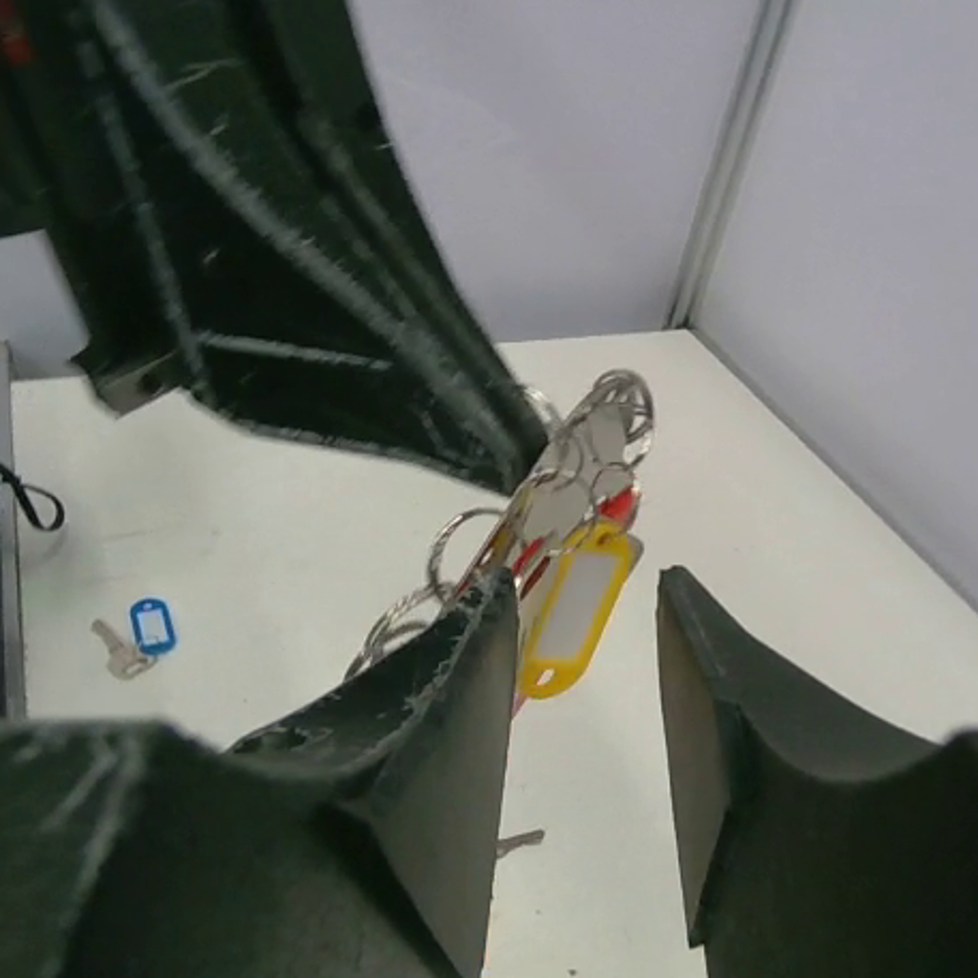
What depth direction, closer to the camera or farther from it, takes the blue tag at (153, 623) to the yellow tag at (600, 555)?
Closer
Which way across the photo must the blue tag at (153, 623) be dragged so that it reaches the yellow tag at (600, 555)? Answer right or left.
Right
